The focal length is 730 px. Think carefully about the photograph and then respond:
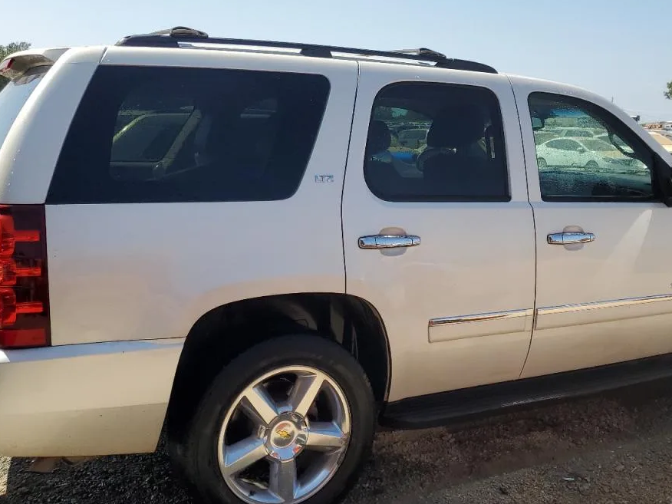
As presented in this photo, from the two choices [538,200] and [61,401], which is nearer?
[61,401]

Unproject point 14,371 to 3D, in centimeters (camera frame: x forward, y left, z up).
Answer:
(254, 109, -41)

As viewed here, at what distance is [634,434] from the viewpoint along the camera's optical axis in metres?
4.06

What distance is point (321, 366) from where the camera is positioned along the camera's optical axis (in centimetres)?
298

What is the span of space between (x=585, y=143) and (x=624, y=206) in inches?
16.2

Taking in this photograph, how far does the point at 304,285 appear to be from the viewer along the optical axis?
293 centimetres

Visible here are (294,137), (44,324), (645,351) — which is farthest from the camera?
(645,351)

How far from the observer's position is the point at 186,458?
9.26ft

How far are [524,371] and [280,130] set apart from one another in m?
1.70

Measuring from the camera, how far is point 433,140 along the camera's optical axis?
3.45 metres

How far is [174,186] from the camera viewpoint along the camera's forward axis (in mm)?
2776

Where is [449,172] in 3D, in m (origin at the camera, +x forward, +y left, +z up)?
(3.37, -0.53, 0.37)

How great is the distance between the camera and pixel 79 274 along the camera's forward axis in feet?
8.46

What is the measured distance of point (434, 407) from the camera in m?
3.37

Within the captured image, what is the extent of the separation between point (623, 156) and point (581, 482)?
1711mm

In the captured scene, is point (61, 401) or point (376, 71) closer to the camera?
point (61, 401)

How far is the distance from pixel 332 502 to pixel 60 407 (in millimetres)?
1194

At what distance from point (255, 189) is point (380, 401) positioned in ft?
3.83

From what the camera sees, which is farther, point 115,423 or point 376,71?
point 376,71

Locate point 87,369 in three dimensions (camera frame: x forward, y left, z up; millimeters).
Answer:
(2626, 871, -413)

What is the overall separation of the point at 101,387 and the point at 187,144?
0.99m

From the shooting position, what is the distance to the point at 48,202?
257 centimetres

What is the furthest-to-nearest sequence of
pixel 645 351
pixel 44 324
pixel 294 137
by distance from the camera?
pixel 645 351
pixel 294 137
pixel 44 324
